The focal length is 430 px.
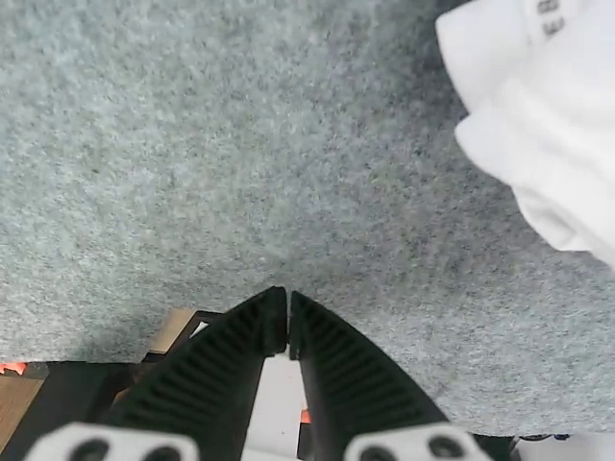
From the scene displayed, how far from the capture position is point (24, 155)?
17.8cm

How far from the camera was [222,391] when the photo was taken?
9.2cm

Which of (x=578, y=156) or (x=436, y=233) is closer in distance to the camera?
(x=578, y=156)

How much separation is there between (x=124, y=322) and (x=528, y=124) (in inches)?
9.04

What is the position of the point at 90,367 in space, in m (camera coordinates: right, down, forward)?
(-0.140, 0.084, 0.269)

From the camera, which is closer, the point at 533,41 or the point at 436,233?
the point at 533,41

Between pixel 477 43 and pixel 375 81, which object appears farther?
pixel 375 81

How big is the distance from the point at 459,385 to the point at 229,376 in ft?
0.648

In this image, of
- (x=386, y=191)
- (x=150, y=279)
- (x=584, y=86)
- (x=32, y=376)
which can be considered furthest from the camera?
(x=32, y=376)

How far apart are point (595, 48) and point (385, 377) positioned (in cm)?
8.0

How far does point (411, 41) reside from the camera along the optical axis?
0.137 metres

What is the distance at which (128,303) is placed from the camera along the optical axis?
0.774ft

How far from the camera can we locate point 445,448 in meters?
0.075

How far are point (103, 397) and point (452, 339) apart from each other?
8.18 inches

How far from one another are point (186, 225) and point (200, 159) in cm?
3.7

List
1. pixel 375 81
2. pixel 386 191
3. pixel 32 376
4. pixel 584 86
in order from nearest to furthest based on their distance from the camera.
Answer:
pixel 584 86, pixel 375 81, pixel 386 191, pixel 32 376

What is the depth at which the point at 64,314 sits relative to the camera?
0.246 metres

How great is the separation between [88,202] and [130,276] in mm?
47

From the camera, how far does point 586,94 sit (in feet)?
0.293

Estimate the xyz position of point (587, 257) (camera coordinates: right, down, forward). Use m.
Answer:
(0.117, 0.012, 0.188)

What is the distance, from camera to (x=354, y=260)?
0.201 m

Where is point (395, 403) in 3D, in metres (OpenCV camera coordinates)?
(0.016, 0.035, 0.088)

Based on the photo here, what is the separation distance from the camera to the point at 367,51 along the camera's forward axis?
14.0 cm
